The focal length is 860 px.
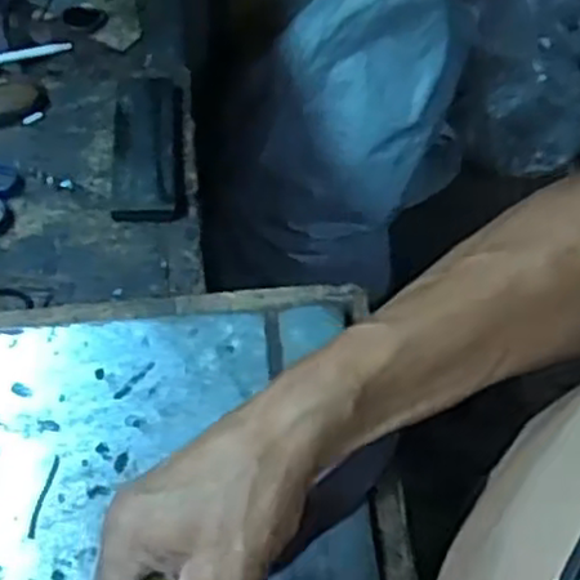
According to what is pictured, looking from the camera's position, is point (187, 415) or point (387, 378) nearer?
point (387, 378)

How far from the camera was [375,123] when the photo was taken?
127.7 centimetres

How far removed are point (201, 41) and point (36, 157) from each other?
21.98 inches

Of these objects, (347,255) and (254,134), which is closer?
(254,134)

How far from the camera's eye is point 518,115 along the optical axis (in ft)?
5.268

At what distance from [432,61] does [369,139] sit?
0.142 meters

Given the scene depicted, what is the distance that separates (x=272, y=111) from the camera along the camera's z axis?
4.141 ft

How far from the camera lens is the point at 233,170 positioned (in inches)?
50.60

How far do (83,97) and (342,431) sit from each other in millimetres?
471

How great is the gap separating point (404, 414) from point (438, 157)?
4.112 feet

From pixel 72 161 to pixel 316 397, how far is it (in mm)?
398

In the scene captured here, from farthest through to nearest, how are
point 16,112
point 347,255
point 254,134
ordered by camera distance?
1. point 347,255
2. point 254,134
3. point 16,112

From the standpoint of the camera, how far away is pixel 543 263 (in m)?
0.396

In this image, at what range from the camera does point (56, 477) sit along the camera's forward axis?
0.523 metres

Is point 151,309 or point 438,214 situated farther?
point 438,214

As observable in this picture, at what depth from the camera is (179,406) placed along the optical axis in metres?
0.544

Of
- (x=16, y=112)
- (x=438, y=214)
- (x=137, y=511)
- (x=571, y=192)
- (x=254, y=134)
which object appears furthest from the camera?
(x=438, y=214)

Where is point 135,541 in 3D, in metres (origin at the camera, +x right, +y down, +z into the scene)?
(-0.064, 0.105, 0.358)

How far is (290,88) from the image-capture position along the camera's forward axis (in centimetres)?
125.4

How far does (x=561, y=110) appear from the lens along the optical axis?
5.362 feet

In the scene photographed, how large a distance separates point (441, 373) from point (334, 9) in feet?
2.822

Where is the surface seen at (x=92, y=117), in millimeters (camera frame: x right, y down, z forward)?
(-170, -148, 716)

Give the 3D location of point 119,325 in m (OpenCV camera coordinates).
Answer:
(-0.116, 0.024, 0.573)
